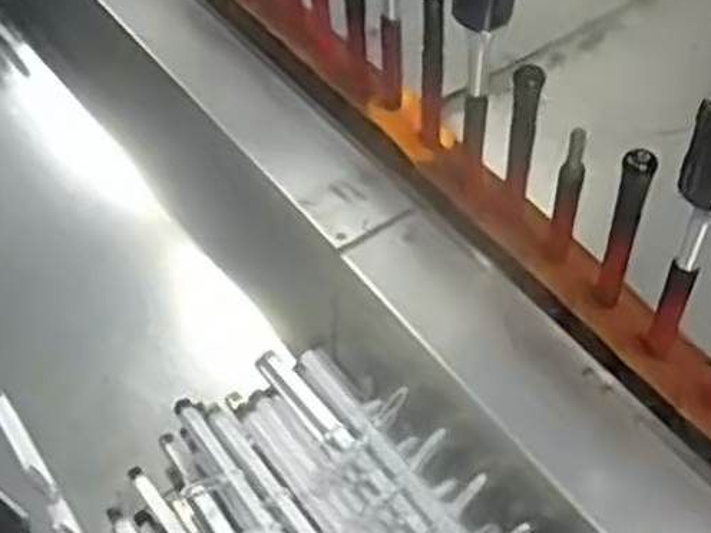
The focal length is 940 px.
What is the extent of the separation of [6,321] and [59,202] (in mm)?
161

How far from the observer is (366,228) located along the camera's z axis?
2.487ft

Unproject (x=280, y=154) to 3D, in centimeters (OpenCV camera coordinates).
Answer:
(-7.4, -11.0, 92.4)

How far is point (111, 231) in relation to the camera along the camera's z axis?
3.378ft

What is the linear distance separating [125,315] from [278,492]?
1.109 ft

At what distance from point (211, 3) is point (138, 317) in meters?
0.333

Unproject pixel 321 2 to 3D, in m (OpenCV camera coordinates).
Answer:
(-0.029, -0.228, 0.815)

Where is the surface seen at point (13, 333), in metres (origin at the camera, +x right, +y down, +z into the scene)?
(-0.348, 0.068, 0.959)

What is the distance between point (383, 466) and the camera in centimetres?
71.5

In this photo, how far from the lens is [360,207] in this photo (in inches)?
30.62

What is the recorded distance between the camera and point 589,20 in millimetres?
898

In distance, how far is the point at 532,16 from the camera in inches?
35.19

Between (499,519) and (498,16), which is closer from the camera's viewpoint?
(498,16)

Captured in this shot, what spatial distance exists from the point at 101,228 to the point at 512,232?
1.698ft

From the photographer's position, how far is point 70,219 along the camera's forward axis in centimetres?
105.0

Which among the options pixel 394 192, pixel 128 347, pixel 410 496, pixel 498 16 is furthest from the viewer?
pixel 128 347

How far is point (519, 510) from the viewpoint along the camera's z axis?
27.38 inches

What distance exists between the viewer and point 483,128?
27.61 inches

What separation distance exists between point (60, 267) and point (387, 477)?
0.483 meters

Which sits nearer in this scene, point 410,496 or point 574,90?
point 410,496

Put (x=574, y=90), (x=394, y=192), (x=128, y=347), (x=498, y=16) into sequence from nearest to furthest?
(x=498, y=16) → (x=394, y=192) → (x=574, y=90) → (x=128, y=347)

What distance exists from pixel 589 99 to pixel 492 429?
0.326 metres

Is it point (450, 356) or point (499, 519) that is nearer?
point (499, 519)
